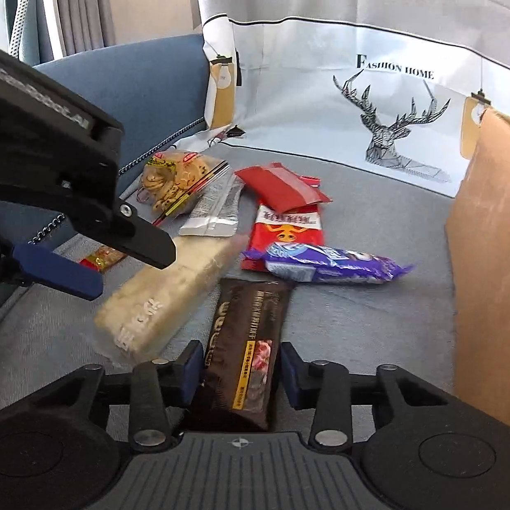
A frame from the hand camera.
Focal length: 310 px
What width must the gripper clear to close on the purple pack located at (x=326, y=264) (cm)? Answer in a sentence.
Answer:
To grasp the purple pack located at (x=326, y=264), the gripper must open about 2.5 centimetres.
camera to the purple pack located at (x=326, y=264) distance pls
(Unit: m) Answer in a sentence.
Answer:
The purple pack located at (x=326, y=264) sits 0.199 metres from the camera.
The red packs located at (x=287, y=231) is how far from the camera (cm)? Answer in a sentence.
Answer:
The camera is separated from the red packs located at (x=287, y=231) by 24.9 centimetres.
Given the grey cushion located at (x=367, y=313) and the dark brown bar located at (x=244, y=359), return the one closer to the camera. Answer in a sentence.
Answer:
Of the grey cushion located at (x=367, y=313) and the dark brown bar located at (x=244, y=359), the camera is closer to the dark brown bar.
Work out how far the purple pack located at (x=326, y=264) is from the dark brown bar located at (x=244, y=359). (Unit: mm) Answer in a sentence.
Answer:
A string stretched from the purple pack located at (x=326, y=264) to the dark brown bar located at (x=244, y=359) would measure 98 millimetres.
